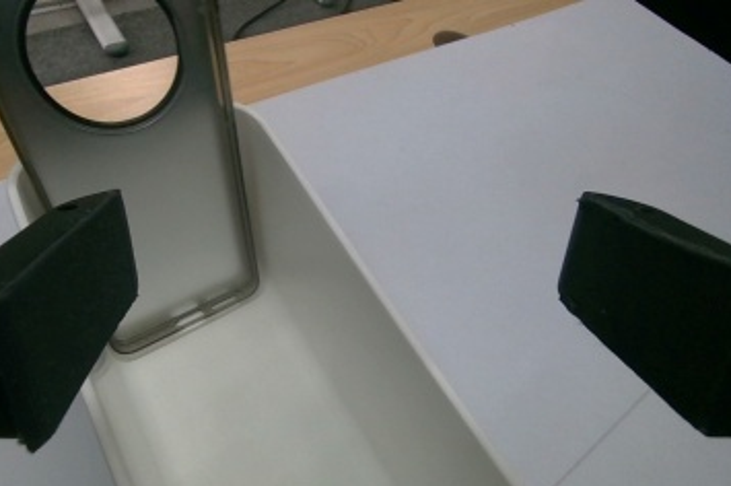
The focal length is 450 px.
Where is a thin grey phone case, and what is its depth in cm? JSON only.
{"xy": [159, 157], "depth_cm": 18.0}
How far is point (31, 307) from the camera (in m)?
0.062
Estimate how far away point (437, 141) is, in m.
0.340
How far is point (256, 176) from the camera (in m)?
0.207
